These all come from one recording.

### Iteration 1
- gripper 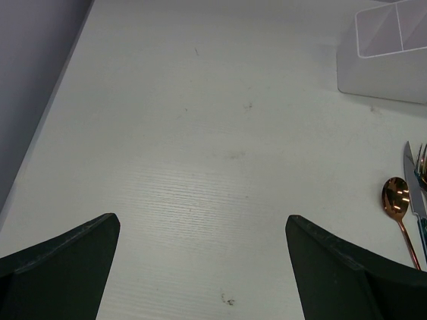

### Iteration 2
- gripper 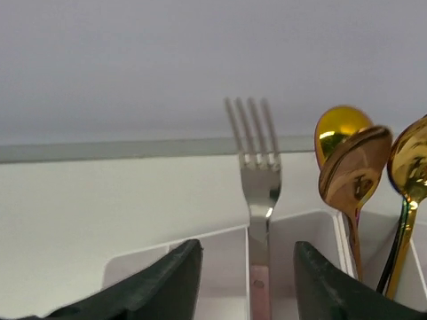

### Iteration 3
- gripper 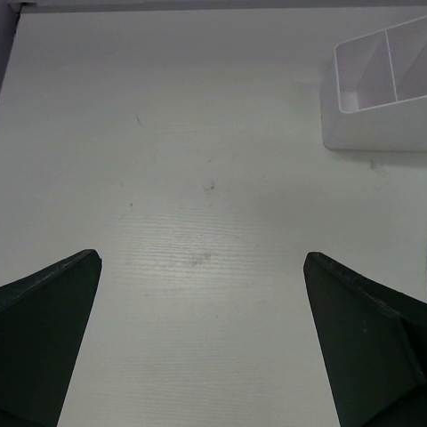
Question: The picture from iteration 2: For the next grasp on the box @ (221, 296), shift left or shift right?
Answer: left

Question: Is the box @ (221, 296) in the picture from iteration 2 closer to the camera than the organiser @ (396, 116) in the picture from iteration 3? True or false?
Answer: true

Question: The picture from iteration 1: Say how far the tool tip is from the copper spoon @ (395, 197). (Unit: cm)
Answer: ~32.2 cm

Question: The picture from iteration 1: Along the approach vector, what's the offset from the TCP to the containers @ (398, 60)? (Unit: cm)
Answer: ~29.3 cm

